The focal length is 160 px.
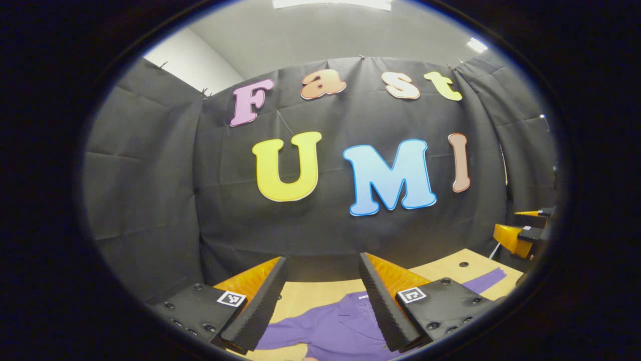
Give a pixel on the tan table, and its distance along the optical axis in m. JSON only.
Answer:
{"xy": [320, 292], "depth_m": 0.560}

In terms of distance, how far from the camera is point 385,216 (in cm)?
65.8

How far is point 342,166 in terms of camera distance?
0.716 m

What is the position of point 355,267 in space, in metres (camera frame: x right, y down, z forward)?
(0.170, 0.447, 0.658)

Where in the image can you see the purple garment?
(330, 328)

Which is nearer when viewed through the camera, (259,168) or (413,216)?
(413,216)

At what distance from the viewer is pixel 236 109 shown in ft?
2.830

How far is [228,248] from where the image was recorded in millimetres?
755

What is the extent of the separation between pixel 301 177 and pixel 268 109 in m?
0.531

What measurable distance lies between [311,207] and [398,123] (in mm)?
649

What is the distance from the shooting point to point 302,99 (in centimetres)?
81.7

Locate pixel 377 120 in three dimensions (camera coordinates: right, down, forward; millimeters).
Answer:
(294, -373, 719)

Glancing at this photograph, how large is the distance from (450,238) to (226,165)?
134.8 cm

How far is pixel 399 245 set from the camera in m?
0.639

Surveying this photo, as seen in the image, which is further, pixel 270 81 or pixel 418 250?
pixel 270 81

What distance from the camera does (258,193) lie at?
0.764 meters

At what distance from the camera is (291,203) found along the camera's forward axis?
0.730 m

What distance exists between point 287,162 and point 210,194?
53.7 centimetres
